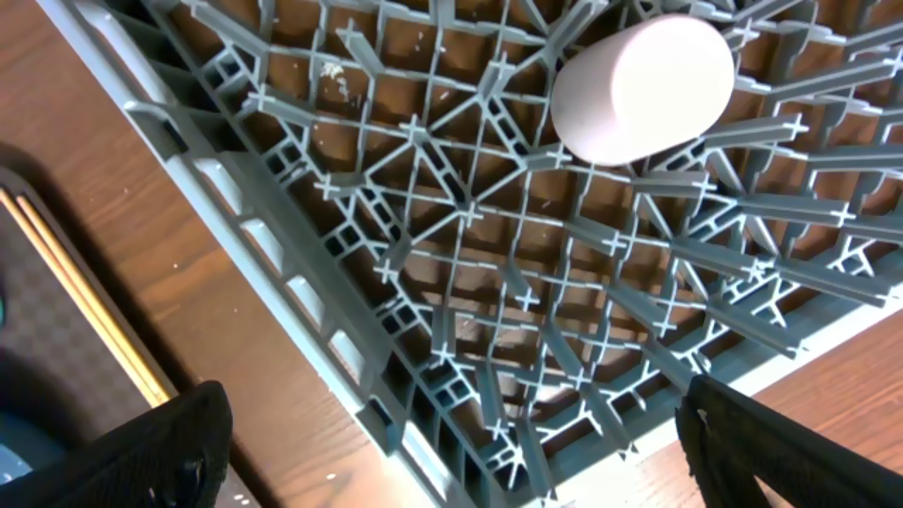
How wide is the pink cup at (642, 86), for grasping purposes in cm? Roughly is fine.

6 cm

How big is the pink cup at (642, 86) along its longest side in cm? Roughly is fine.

9 cm

